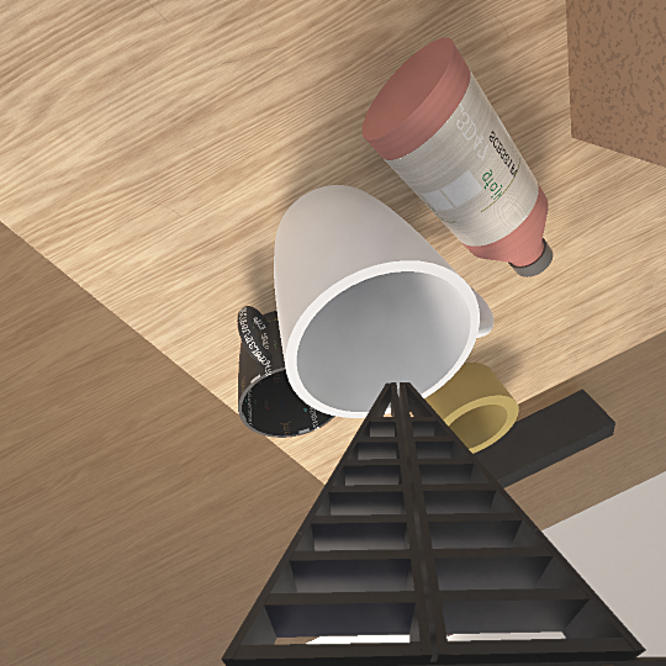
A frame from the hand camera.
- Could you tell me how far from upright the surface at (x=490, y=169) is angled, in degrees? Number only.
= 80
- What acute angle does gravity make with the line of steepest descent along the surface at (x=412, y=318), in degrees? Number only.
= 2
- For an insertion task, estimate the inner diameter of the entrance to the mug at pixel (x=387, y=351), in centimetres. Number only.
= 8.8
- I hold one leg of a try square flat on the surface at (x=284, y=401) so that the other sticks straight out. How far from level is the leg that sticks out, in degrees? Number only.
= 3
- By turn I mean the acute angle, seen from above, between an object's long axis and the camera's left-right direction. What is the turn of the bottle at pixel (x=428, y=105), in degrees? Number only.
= 41
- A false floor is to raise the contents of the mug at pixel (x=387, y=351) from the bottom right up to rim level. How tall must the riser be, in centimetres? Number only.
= 11.3
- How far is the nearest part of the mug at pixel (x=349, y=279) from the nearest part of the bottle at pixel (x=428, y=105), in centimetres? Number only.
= 1.6
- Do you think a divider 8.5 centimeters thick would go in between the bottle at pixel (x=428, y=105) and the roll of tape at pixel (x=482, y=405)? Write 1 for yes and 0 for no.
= 1
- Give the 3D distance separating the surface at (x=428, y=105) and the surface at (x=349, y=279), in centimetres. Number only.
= 9.3
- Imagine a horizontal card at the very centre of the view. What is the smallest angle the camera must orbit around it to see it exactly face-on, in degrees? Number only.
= 40
